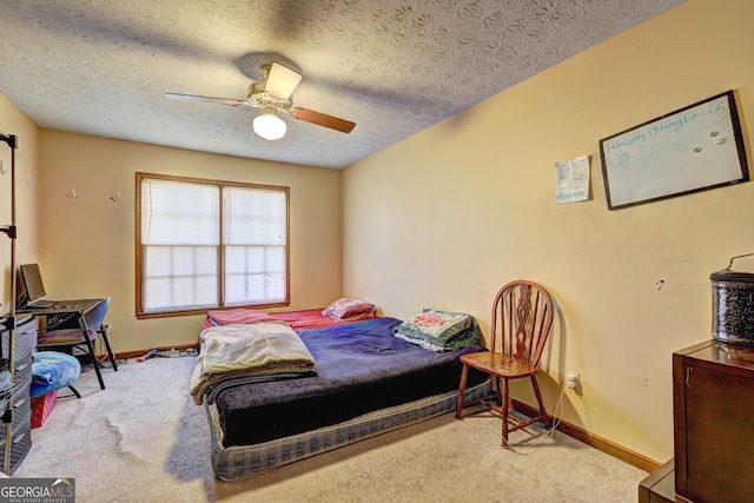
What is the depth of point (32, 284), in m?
3.152
